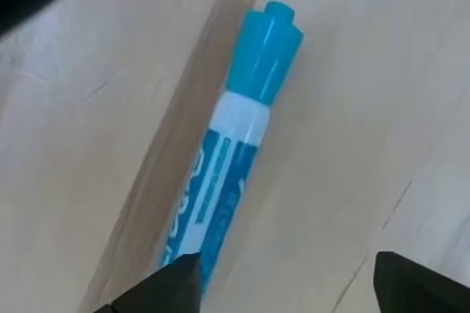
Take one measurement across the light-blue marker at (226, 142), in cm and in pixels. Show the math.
Real size ≈ 1.7 cm
Opposite edges: (206, 135), (257, 153)
Size in pixels = √((257 - 206)² + (153 - 135)²) = 54 px
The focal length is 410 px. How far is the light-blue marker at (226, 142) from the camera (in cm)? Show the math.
Depth = focal length · real size / size in pixels = 410 · 1.7 / 54 = 12.9 cm
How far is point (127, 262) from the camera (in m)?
0.142
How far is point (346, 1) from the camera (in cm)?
13.2
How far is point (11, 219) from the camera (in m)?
0.132
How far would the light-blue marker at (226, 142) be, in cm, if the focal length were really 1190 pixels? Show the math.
Depth = focal length · real size / size in pixels = 1190 · 1.7 / 54 = 37.5 cm
